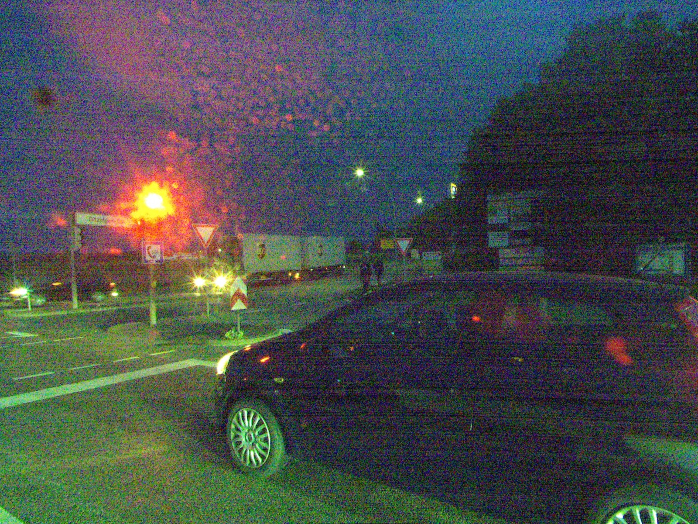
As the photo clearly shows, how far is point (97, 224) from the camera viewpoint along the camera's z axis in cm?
1829

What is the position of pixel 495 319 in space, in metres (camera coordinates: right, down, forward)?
(0.81, 0.31, 2.32)

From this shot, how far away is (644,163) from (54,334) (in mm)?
23773

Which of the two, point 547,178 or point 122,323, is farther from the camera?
point 547,178

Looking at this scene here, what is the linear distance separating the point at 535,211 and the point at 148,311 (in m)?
21.5

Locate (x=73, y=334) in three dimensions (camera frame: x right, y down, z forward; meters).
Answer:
(-6.89, 1.75, 11.04)

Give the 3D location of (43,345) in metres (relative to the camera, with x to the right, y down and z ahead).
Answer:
(-6.44, 1.69, 9.34)

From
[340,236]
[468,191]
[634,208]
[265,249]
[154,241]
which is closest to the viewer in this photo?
[154,241]

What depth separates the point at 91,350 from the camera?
864 centimetres

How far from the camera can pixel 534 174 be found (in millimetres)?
23845

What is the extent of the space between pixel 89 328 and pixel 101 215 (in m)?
7.79

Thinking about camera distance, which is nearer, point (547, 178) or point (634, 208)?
point (634, 208)

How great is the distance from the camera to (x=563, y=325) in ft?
7.32

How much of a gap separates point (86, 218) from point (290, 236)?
19.7 m

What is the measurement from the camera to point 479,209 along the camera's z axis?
26.3 meters

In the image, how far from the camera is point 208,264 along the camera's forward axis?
30170 millimetres

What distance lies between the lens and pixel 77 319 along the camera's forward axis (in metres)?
14.6

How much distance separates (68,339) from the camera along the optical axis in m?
10.2

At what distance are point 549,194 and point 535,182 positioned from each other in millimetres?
5354

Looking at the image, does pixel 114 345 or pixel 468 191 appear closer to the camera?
pixel 114 345

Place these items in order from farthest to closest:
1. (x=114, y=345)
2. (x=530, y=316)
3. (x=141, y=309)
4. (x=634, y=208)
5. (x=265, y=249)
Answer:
(x=265, y=249) → (x=634, y=208) → (x=141, y=309) → (x=114, y=345) → (x=530, y=316)

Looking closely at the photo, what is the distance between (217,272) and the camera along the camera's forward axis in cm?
2979

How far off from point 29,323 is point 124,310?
392 centimetres
